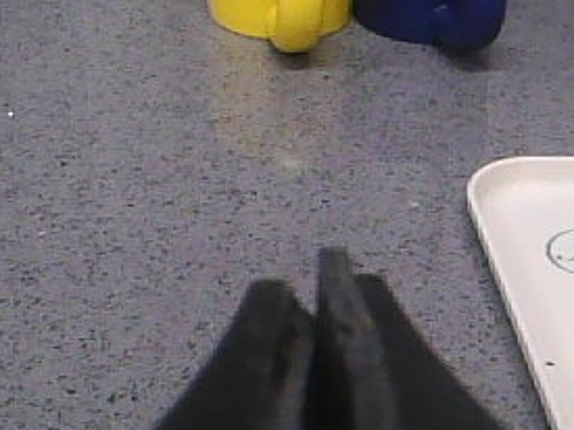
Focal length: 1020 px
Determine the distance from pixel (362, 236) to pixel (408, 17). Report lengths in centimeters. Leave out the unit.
20.2
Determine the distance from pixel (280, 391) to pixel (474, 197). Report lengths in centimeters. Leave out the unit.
34.9
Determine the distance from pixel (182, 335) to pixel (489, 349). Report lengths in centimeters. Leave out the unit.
10.8
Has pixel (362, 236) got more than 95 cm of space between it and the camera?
No
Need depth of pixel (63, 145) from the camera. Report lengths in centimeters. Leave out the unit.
47.9
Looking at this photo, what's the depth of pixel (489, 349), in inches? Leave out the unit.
14.4
